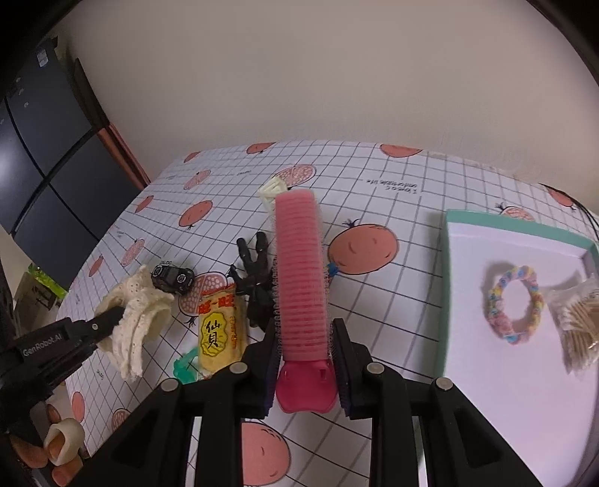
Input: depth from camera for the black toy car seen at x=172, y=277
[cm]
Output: About 24.5 centimetres.
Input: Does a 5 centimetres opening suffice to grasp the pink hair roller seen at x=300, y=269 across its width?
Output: Yes.
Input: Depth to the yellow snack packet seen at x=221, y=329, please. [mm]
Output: About 179 millimetres.
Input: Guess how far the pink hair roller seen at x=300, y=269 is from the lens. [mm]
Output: About 98 millimetres.
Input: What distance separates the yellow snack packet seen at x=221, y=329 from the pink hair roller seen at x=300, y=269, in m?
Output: About 0.118 metres.
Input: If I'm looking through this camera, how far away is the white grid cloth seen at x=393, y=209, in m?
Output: About 0.240 metres.
